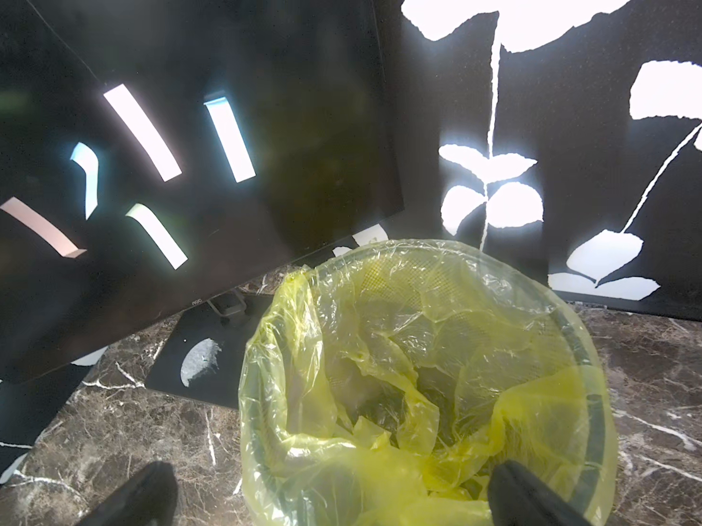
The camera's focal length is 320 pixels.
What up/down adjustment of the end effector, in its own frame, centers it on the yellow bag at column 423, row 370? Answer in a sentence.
For the arm to point straight at the yellow bag at column 423, row 370, its up/down shift in the gripper's frame is 17.6 cm down.
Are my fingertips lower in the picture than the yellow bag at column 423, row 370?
Yes.
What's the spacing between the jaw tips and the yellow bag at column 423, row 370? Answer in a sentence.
The straight-line distance between the gripper tips and the yellow bag at column 423, row 370 is 33.9 cm.
